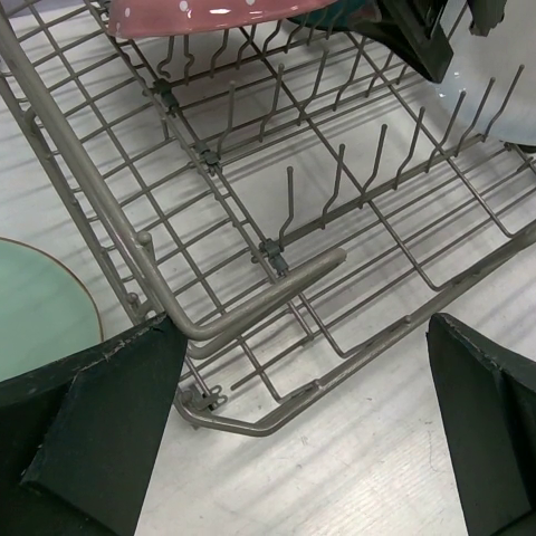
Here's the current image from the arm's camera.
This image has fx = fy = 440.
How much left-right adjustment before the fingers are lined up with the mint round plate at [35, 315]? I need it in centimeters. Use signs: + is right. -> -22.1
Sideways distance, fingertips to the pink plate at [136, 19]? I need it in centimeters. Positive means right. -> -12.9
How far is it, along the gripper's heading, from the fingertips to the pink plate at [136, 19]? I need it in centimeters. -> 25.6
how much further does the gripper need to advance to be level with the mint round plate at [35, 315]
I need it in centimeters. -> 10.7
